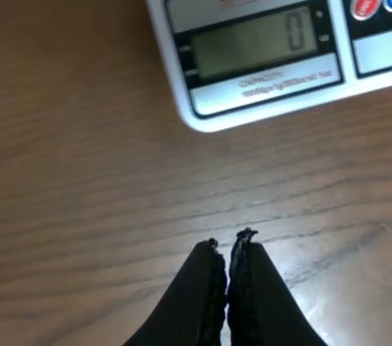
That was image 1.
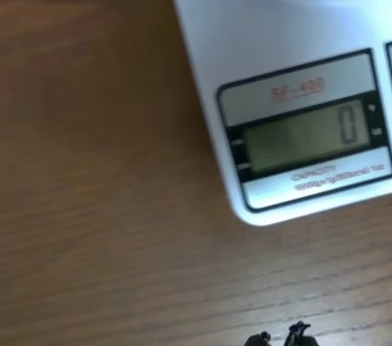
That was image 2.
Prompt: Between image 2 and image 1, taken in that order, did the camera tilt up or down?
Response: down

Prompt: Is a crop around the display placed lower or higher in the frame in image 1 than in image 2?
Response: higher

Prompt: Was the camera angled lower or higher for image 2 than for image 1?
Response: higher

